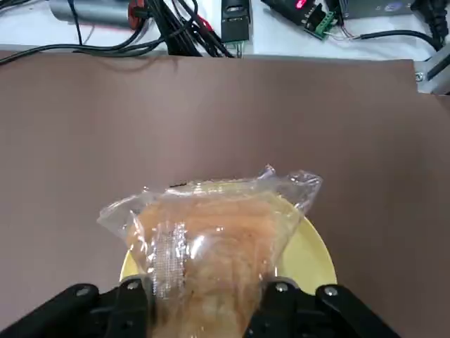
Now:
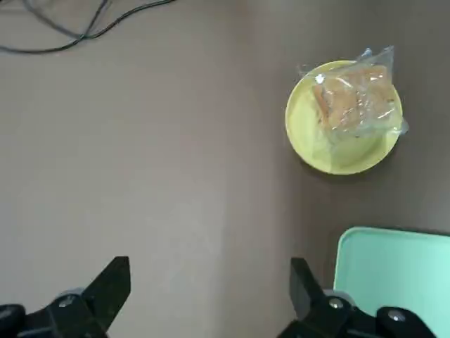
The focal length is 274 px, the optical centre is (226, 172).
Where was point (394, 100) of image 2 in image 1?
[322, 259]
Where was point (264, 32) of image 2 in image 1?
[116, 124]
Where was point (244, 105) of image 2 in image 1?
[60, 245]
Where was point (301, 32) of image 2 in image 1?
[173, 129]
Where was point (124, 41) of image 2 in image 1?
out of view
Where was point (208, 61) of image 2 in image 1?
[18, 163]
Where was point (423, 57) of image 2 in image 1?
[367, 184]
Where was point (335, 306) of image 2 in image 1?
on the gripper
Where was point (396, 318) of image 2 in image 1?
on the gripper
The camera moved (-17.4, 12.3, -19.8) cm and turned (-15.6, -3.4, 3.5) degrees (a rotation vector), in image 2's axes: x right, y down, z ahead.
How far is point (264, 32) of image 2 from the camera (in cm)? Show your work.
In image 1: (116, 124)
Lens distortion: small
With the camera's turn undone = (116, 124) rotated by (15.6, 3.4, -3.5) degrees = (121, 50)
Parallax in x = 121 - 264 = -143 px
Pixels from centre = 121 - 226 = -105 px
Depth = (focal length * move right - pixels from centre * move ahead) / parallax = (274 * (-17.4) - (-105) * (-19.8)) / (-143) = (-4767.6 - 2079) / (-143) = -6846.6 / (-143) = 47.9 cm
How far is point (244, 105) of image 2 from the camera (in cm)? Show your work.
In image 1: (60, 245)
Lens distortion: small
With the camera's turn undone = (60, 245) rotated by (15.6, 3.4, -3.5) degrees = (89, 176)
Parallax in x = 89 - 244 = -155 px
Pixels from centre = 89 - 226 = -137 px
Depth = (focal length * move right - pixels from centre * move ahead) / parallax = (274 * (-17.4) - (-137) * (-19.8)) / (-155) = (-4767.6 - 2712.6) / (-155) = -7480.2 / (-155) = 48.3 cm
